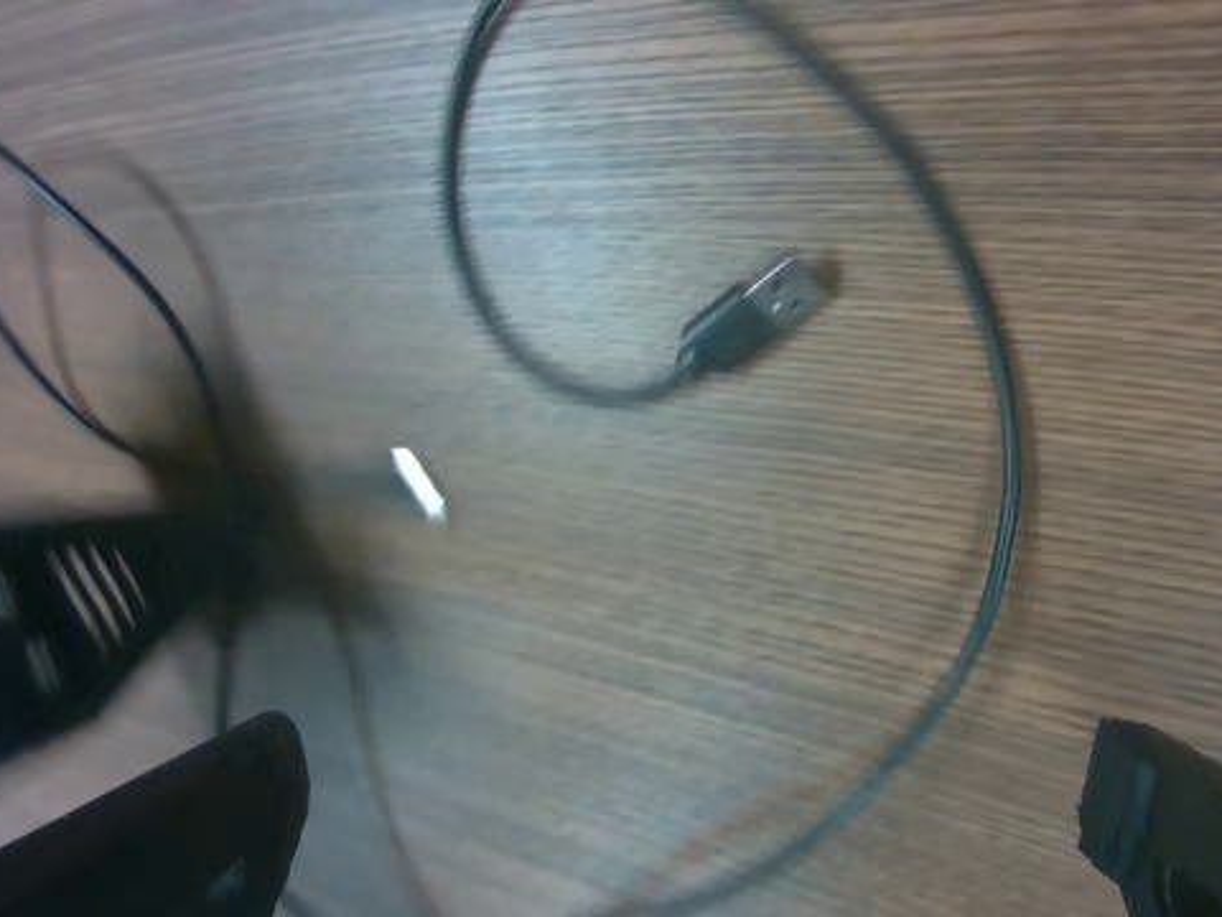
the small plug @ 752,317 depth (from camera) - 18 centimetres
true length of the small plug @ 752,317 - 4 centimetres
